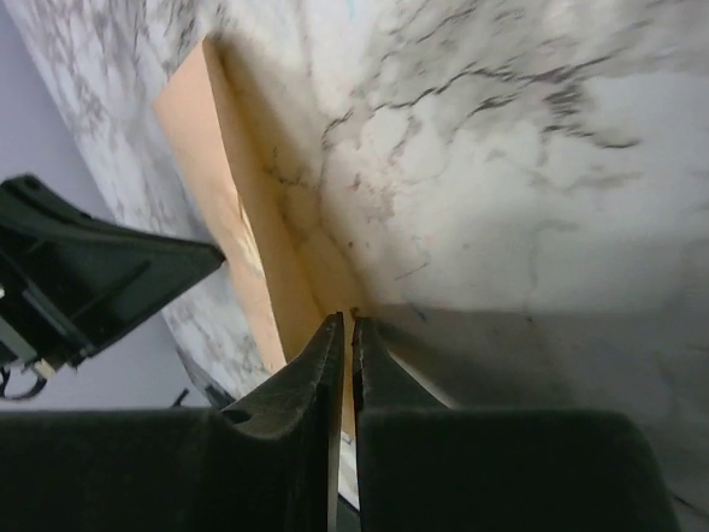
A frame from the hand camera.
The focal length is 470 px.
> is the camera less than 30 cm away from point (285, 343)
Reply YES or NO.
YES
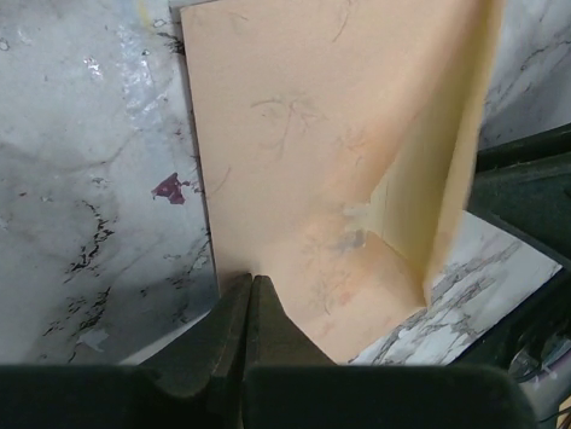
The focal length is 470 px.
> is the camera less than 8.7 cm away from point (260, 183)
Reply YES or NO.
NO
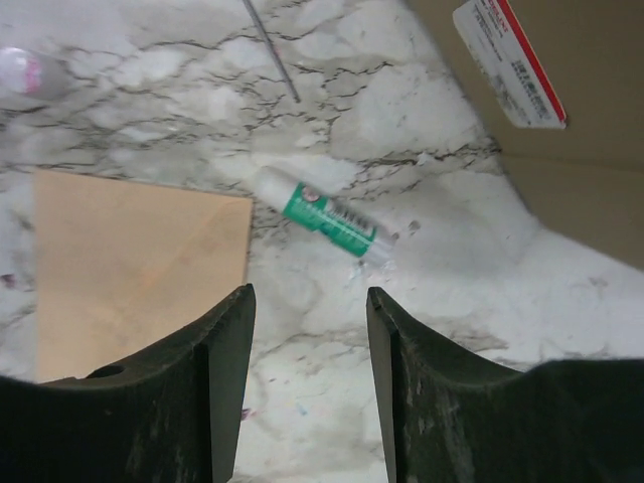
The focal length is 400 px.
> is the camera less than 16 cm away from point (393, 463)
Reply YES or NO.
YES
